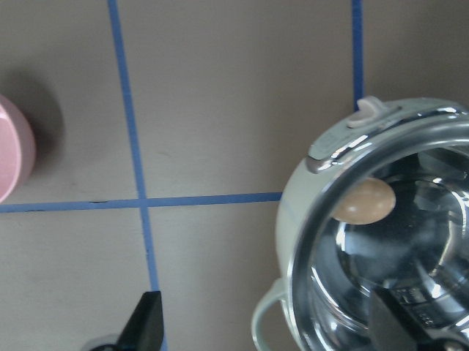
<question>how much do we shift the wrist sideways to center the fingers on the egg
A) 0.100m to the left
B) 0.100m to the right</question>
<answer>B</answer>
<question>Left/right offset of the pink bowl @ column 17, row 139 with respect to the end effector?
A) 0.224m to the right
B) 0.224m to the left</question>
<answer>B</answer>
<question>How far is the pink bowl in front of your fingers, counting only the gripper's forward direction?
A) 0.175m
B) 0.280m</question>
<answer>A</answer>
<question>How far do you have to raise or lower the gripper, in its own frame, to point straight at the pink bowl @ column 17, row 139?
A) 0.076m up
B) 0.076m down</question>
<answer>A</answer>
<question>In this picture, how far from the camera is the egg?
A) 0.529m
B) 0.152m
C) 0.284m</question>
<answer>C</answer>
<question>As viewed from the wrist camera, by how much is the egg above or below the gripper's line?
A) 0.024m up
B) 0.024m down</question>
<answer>A</answer>
